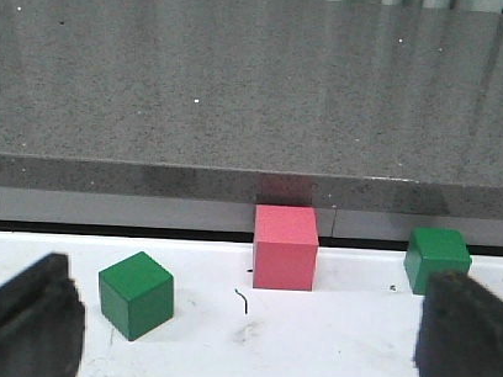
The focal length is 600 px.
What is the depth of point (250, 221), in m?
0.652
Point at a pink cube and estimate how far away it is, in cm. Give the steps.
Position in the image: (285, 231)
Endpoints: (283, 289), (287, 208)
Span in the image = sqrt((287 - 283)^2 + (289 - 208)^2) = 81 px
Actual span: about 8.1 cm
Distance from the camera = focal length * actual span / span in the image = 600 * 8.1 / 81 = 60.0 cm
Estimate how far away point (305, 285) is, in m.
0.599
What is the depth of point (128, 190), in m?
0.627
